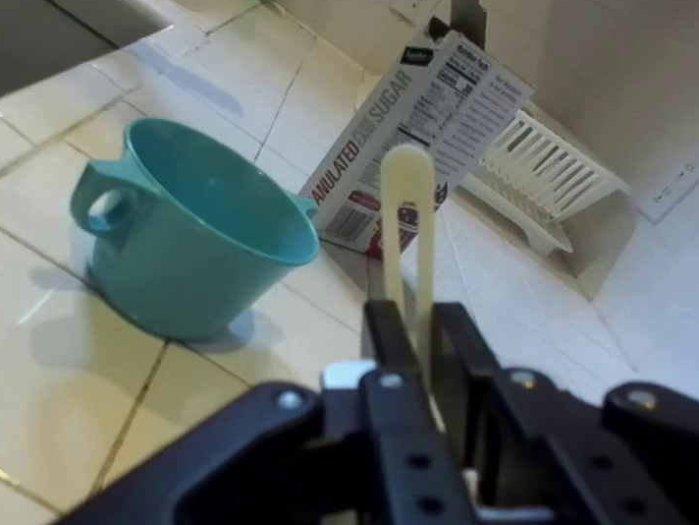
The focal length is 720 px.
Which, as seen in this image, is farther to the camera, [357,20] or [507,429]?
[357,20]

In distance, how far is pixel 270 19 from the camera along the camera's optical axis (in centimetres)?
117.6

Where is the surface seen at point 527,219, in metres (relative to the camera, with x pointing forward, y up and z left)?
(1.006, 0.058, -0.241)

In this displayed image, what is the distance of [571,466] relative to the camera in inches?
3.87

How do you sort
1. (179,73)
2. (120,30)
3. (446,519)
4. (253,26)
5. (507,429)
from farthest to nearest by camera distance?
(253,26)
(120,30)
(179,73)
(507,429)
(446,519)

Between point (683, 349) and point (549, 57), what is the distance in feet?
2.539

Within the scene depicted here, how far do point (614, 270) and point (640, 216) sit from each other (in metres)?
0.090

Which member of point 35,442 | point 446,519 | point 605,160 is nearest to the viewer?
point 446,519

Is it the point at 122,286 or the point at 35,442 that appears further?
the point at 122,286

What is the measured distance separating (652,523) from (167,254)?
21.4 centimetres

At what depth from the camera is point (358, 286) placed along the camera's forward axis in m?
0.497

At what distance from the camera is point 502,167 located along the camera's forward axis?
1.085 meters

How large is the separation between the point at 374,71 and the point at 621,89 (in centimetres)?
43.9

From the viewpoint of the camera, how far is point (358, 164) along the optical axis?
0.495 m

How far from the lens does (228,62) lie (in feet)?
2.527

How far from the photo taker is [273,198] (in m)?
0.349

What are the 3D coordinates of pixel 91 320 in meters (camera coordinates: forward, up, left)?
(0.279, -0.023, 0.103)

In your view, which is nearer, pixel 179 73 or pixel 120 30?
pixel 179 73

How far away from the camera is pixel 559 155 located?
3.366 feet

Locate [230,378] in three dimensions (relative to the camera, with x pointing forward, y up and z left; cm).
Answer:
(31.0, -5.0, 5.2)

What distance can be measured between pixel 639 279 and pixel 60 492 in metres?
0.846

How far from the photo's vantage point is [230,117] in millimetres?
614

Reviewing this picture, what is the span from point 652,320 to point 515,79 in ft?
1.506
